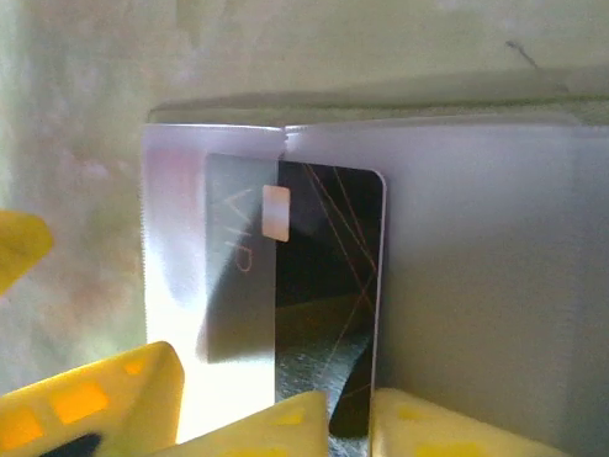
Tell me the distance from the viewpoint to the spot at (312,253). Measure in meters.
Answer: Approximately 0.107 meters
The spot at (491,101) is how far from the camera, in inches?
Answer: Approximately 3.2 inches
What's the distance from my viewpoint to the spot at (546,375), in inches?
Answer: Approximately 3.0 inches
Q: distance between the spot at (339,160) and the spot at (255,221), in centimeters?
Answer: Approximately 3.0 centimeters
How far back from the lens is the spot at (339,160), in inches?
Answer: Approximately 3.9 inches
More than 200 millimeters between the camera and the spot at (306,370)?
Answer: No
